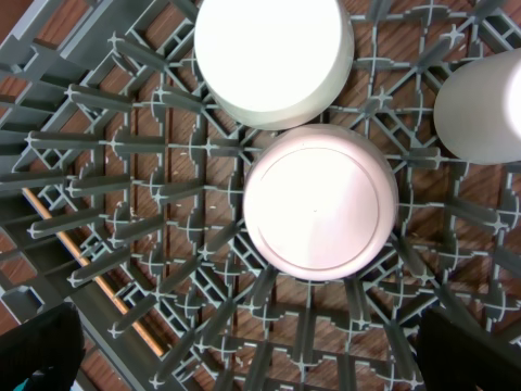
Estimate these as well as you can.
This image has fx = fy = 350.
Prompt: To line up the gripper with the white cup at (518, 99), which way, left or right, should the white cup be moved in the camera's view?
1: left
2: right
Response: 1

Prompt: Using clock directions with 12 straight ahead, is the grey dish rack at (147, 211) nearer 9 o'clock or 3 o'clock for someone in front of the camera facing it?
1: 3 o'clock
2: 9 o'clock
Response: 1

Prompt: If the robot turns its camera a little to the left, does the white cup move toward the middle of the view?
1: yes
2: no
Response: 2

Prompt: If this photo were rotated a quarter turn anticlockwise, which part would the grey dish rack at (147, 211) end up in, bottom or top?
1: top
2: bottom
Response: 2

